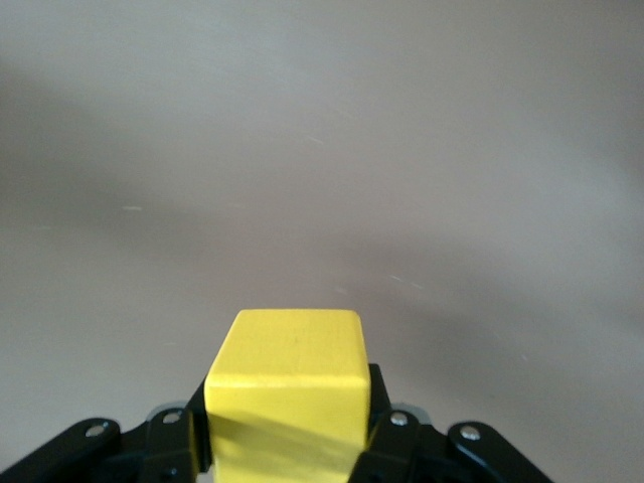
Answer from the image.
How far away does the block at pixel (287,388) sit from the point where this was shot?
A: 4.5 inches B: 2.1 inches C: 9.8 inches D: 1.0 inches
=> A
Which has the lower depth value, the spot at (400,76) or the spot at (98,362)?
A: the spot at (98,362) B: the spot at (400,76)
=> B
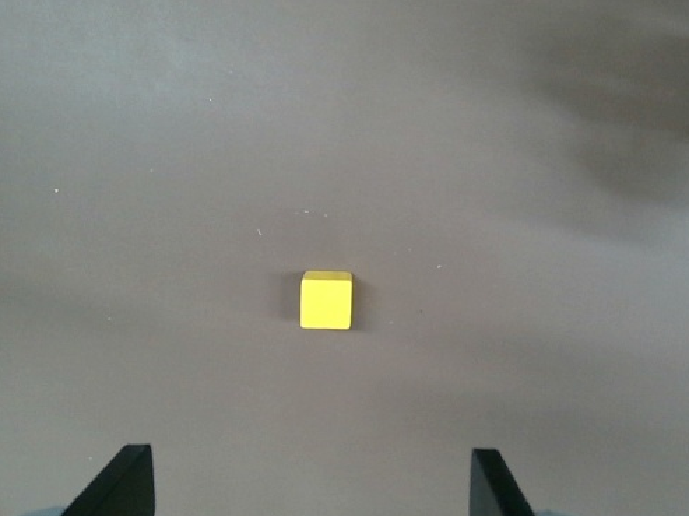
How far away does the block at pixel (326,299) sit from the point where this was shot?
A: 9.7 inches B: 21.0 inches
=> B
